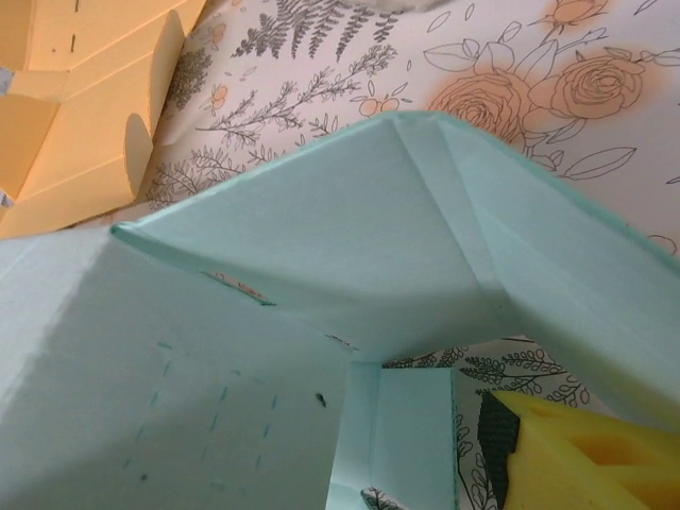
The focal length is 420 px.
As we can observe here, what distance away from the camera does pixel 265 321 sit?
0.09m

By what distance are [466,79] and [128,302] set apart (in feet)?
0.51

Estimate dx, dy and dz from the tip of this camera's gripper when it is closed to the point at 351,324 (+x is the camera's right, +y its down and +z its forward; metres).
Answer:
(0.001, -0.018, 0.014)

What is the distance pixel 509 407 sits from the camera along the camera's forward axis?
3.12 inches

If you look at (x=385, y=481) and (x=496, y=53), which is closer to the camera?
(x=385, y=481)

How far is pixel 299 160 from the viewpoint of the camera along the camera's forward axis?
57 mm

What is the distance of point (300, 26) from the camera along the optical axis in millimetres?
231

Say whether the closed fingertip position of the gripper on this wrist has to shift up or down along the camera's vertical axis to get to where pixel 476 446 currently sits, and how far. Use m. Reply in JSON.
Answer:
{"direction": "down", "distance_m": 0.020}

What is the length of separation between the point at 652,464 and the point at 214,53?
28.7 cm

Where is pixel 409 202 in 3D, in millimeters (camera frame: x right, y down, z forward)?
(11, -8, 67)

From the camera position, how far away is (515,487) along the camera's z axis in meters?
0.08

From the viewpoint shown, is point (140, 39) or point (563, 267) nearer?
point (563, 267)

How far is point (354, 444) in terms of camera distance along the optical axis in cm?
13.0

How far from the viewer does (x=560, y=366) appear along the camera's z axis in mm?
115

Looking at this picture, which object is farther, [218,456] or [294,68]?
[294,68]

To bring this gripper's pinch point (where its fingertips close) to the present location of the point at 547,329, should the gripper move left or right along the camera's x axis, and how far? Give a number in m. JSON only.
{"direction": "right", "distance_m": 0.045}

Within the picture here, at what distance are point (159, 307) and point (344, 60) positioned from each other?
17.5cm

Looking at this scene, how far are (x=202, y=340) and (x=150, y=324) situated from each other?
0.033ft

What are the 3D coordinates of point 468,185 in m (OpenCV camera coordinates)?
(0.019, -0.011, 0.064)

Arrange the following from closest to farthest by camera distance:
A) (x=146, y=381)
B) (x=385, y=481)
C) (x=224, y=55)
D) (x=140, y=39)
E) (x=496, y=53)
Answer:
(x=146, y=381)
(x=385, y=481)
(x=496, y=53)
(x=224, y=55)
(x=140, y=39)

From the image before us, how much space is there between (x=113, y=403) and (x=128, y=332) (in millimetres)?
10

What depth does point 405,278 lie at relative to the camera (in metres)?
0.09

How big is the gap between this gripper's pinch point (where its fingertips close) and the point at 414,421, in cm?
4.3

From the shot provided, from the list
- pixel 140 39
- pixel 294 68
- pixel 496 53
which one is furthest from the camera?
pixel 140 39

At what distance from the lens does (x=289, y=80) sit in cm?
21.8

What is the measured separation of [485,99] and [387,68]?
5.2 cm

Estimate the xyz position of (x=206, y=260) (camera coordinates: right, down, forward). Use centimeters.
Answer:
(-2.5, 0.1, 7.5)
